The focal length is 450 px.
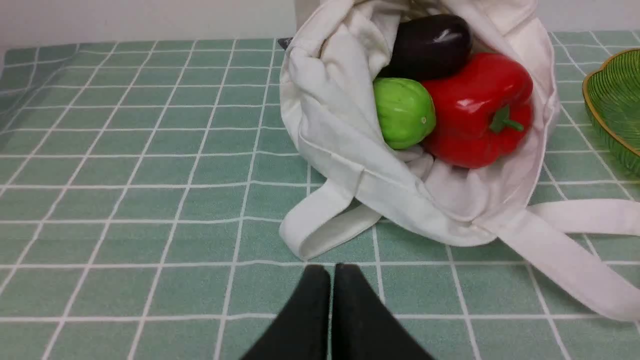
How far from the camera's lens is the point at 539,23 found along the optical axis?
336 millimetres

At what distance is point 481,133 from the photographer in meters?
0.312

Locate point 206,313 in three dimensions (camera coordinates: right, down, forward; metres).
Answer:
(-0.077, 0.085, 0.301)

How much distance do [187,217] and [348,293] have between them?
30.4 centimetres

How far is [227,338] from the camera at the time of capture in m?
0.285

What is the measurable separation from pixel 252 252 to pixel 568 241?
0.218 meters

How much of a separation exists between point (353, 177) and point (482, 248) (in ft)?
0.372

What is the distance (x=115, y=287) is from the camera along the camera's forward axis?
1.049ft

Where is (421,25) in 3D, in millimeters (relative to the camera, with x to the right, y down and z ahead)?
(72, -116, 328)

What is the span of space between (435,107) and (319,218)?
0.114 metres

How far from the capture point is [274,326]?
85mm

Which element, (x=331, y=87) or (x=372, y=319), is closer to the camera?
(x=372, y=319)

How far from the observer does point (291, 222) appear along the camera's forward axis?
0.322 m

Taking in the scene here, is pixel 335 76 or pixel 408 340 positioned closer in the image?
pixel 408 340

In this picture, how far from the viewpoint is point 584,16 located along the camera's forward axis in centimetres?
54.0

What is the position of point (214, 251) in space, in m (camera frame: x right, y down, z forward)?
(-0.082, 0.050, 0.346)

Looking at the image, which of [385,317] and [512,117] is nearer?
[385,317]

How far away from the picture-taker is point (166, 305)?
12.06 inches

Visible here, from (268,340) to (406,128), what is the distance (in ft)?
0.792

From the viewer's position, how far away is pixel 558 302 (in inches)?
11.61

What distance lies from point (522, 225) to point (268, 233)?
0.186 m
